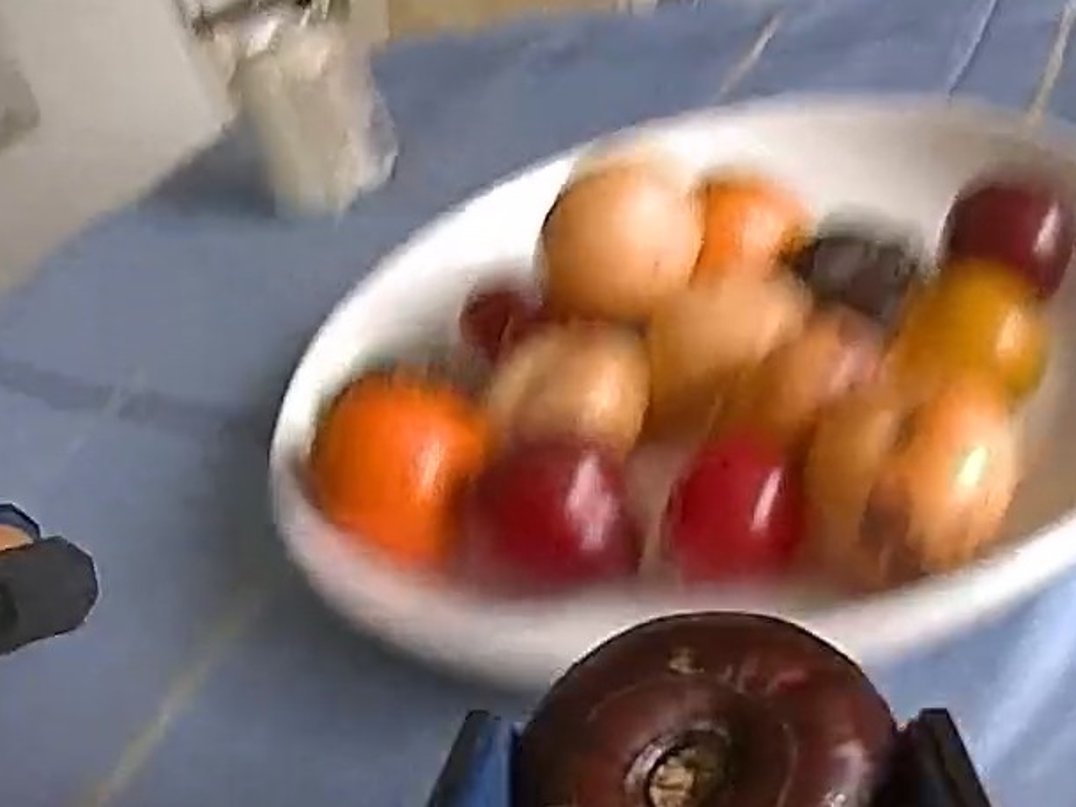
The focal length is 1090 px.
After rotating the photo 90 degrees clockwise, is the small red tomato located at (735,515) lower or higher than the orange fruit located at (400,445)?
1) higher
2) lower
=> 2) lower
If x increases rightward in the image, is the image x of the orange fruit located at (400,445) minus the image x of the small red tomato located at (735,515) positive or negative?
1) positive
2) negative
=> 2) negative
